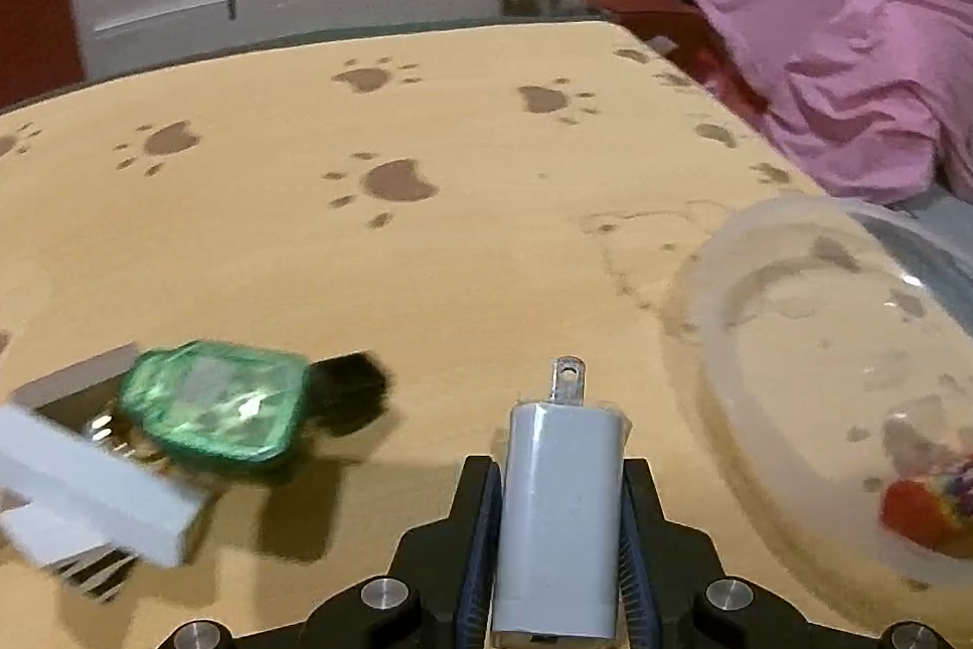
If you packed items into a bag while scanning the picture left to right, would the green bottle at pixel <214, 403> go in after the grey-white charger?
no
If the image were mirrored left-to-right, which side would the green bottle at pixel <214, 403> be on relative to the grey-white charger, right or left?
right
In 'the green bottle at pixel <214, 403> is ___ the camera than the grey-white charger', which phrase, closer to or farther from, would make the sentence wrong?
closer to
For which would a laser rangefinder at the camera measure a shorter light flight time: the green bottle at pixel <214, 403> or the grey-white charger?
the grey-white charger
